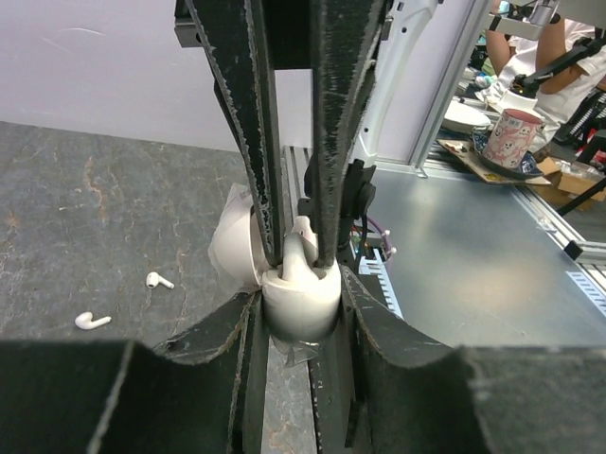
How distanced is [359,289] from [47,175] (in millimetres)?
609

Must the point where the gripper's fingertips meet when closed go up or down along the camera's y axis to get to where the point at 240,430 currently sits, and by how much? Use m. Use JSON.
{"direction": "down", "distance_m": 0.020}

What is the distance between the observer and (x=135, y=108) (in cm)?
69.2

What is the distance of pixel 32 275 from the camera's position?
1.345 ft

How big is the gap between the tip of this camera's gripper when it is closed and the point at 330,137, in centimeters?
6.8

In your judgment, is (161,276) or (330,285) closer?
(330,285)

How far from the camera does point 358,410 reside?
0.244 ft

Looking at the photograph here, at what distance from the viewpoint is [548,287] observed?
0.583m

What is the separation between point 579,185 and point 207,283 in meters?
2.585

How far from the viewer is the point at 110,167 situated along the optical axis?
0.602 meters

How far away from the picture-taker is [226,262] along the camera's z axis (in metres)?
0.111

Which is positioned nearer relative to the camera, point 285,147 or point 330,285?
point 330,285

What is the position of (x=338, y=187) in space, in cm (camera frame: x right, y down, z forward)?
(0.8, -1.1, 10.3)

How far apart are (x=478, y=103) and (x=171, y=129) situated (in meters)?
1.108

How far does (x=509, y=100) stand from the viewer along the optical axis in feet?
4.081

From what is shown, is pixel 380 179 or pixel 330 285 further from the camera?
pixel 380 179

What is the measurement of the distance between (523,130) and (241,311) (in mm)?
899

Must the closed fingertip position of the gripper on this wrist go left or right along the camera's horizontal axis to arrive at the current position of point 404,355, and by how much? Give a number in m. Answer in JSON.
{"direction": "right", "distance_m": 0.019}

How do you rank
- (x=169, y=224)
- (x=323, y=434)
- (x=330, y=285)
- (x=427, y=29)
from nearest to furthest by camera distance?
(x=330, y=285)
(x=323, y=434)
(x=169, y=224)
(x=427, y=29)

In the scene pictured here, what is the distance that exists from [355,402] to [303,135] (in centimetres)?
74.5

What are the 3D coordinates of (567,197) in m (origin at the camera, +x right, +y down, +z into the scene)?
(1.641, -0.198, 2.327)

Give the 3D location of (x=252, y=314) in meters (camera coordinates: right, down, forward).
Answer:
(-0.015, 0.022, 0.097)

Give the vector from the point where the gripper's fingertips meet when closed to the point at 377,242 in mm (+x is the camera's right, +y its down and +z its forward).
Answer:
(110, 4, 435)

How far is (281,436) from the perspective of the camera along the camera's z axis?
0.331 metres

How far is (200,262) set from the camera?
479mm

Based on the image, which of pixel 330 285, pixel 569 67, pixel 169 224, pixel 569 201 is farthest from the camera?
pixel 569 201

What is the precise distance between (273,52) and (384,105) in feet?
1.003
